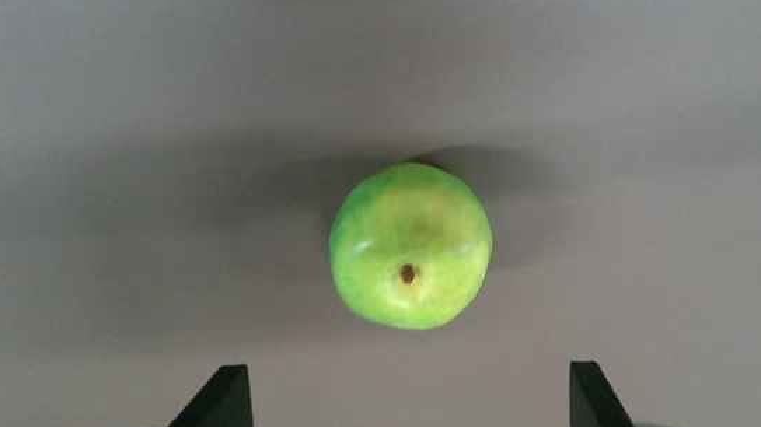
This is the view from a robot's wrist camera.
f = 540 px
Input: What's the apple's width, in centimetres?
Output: Roughly 8 cm.
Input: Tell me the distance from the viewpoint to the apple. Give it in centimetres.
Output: Roughly 26 cm.
